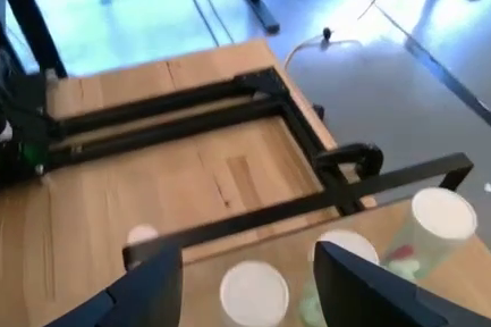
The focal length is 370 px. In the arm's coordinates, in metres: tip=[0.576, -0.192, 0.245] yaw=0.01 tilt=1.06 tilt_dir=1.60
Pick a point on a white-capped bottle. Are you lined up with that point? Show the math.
White-capped bottle: pixel (254, 307)
Spot straight below the gripper: (252, 306)
Gap right in the picture ≈ 0.001 m
Gap up in the picture ≈ -0.001 m
Picture right, in the arm's axes = (cos(yaw), sin(yaw)) = (cos(0.01), sin(0.01)) = (1.000, 0.010)
Picture up, in the arm's axes = (-sin(yaw), cos(yaw)) = (-0.010, 1.000)
Move = gap right · picture right + gap up · picture up = 0.001 · (1.000, 0.010) + (-0.001) · (-0.010, 1.000) = (0.001, -0.001) m
New position = tip + move = (0.576, -0.192) + (0.001, -0.001) = (0.577, -0.193) m
Length of the move = √(0.001² + (-0.001)²) = 0.001 m
Lined up (within 0.02 m)? 0.001 < 0.02, so yes
